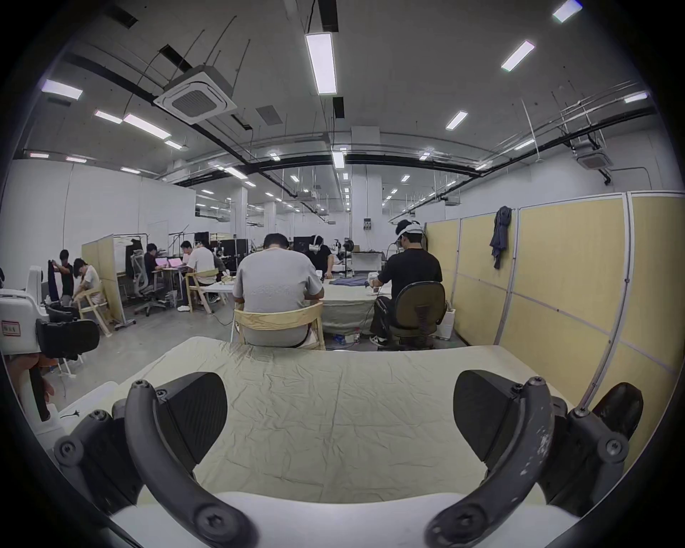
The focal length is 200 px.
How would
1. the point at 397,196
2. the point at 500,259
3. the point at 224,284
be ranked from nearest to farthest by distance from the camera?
the point at 500,259 < the point at 224,284 < the point at 397,196

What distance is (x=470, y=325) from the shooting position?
5.906ft

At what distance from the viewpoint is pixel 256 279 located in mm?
1053

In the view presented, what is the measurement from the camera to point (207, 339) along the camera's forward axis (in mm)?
1059

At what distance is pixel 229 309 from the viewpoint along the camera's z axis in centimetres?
304.1

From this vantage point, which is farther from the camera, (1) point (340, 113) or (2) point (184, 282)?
(1) point (340, 113)

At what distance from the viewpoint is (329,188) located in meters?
7.608

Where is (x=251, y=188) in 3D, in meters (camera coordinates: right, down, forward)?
(-3.830, -3.593, 7.475)

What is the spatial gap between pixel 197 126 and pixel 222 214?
5.134 metres

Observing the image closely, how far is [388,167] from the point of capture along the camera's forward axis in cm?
675.3

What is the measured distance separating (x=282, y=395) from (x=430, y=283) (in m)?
1.139

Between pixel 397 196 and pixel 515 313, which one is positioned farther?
pixel 397 196

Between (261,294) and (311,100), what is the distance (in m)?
5.996

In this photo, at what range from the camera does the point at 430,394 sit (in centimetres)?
67.1

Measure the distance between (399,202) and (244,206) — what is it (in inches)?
249.89

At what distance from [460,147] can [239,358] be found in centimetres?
915.0

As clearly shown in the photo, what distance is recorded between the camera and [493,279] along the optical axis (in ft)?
4.917

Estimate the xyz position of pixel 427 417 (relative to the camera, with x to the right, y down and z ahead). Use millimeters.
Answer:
(293, 498, 550)

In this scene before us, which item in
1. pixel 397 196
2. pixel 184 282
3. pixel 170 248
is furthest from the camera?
pixel 397 196

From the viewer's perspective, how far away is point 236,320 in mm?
1038

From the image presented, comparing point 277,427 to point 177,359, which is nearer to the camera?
point 277,427

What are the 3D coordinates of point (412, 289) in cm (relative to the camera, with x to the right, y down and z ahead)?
(48.4, 10.4, 134.5)

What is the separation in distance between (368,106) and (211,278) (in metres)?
6.204
